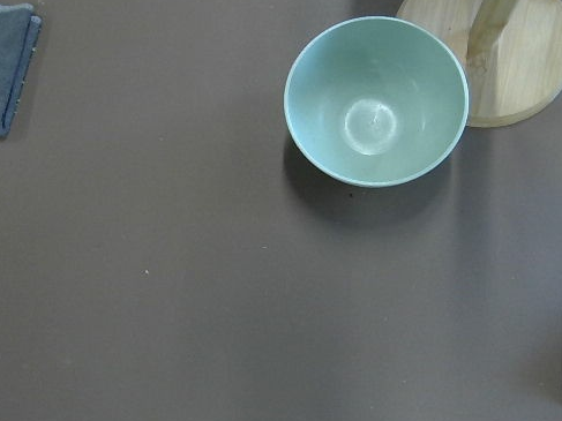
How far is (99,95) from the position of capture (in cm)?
47.8

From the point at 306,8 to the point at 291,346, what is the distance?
0.29 meters

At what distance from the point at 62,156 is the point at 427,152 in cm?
30.9

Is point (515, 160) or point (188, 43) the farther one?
point (188, 43)

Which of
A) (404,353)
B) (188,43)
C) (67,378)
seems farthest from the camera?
(188,43)

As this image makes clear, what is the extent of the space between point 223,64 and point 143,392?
279 mm

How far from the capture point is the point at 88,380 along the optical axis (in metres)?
0.43

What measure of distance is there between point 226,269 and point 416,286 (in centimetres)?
15.0

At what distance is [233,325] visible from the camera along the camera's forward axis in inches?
16.71

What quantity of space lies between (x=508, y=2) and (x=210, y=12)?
0.841 feet

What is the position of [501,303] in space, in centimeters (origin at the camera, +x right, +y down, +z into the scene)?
(16.8, 7.1, 40.3)

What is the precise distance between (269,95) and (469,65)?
17.0 centimetres

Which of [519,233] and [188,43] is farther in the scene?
[188,43]

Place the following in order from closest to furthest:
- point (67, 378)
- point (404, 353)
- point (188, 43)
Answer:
1. point (404, 353)
2. point (67, 378)
3. point (188, 43)

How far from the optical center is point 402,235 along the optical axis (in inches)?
16.62

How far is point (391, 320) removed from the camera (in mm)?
411

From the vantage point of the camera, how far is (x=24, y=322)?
1.461 feet

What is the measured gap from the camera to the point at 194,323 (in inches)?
16.87

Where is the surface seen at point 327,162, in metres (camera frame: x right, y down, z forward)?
(0.036, -0.037, 0.408)

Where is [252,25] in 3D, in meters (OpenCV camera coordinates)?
(-0.026, -0.166, 0.474)

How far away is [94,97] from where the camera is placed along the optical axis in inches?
18.85

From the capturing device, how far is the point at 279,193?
0.44 metres

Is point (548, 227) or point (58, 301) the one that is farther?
point (58, 301)
